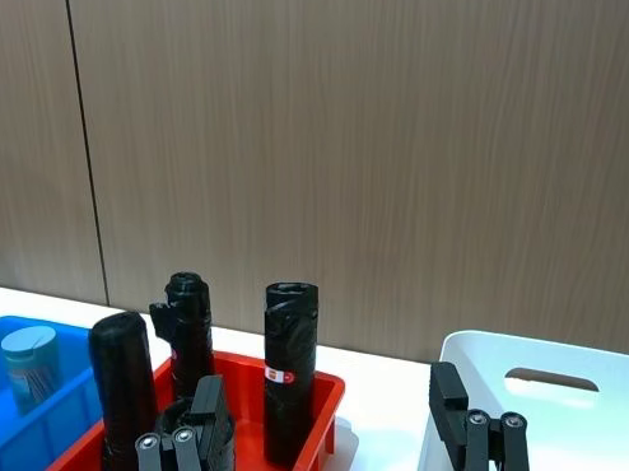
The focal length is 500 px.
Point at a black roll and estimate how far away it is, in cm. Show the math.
Location: (290, 312)
Opposite edges: (265, 374), (312, 374)
Apparent size = 312 - 265 = 47 px
Actual size ≈ 4.1 cm
Depth = focal length · actual size / apparent size = 500 · 4.1 / 47 = 43.6 cm
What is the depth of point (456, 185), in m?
0.542
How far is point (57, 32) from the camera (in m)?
0.626
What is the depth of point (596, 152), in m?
0.491
